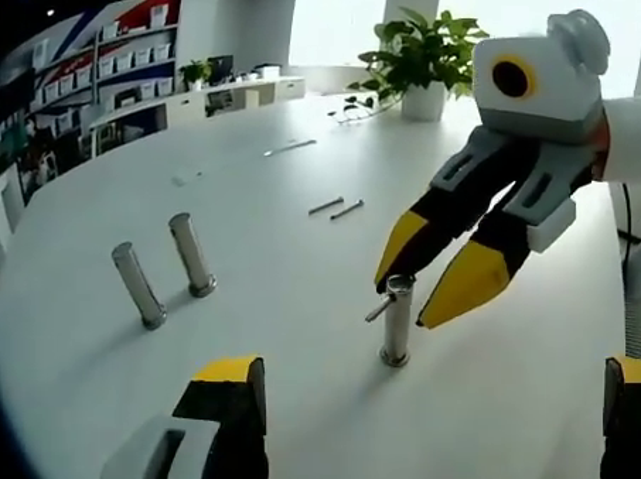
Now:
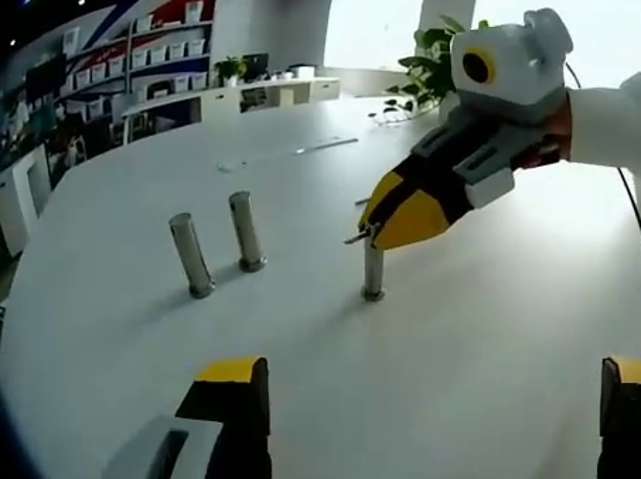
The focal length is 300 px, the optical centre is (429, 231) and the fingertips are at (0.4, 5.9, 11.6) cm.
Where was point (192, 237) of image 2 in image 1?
[136, 268]
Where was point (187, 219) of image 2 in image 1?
[128, 249]
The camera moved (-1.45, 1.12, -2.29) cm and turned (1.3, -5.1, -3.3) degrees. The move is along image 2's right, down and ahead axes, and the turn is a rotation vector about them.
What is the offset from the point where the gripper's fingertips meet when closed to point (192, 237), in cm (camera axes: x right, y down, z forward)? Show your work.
Same point in image 1: (136, 268)
Lens distortion: too large to triangulate
Estimated depth ≈ 16.5 cm
Right of the camera ≈ -16.9 cm
Down from the camera ≈ 0.4 cm
Offset = (right, down, depth) − fingertips = (-16.9, 0.4, 16.5) − (0.4, 5.9, 11.6) = (-17.3, -5.5, 4.9) cm
Between the fingers? no
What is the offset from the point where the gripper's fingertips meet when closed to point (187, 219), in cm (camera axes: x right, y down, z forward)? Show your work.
Same point in image 1: (128, 249)
Lens distortion: too large to triangulate
Estimated depth ≈ 16.0 cm
Right of the camera ≈ -17.0 cm
Down from the camera ≈ -0.8 cm
Offset = (right, down, depth) − fingertips = (-17.0, -0.8, 16.0) − (0.4, 5.9, 11.6) = (-17.4, -6.7, 4.4) cm
Between the fingers? no
